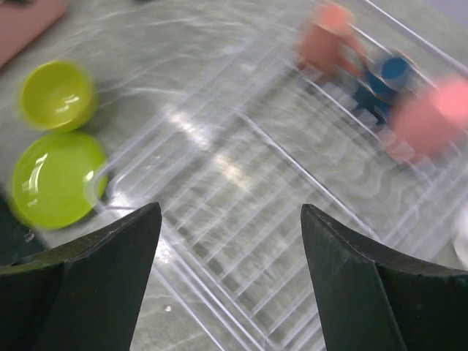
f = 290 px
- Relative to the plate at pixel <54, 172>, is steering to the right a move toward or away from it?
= away from
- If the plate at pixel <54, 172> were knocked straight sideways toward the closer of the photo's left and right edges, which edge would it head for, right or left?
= left
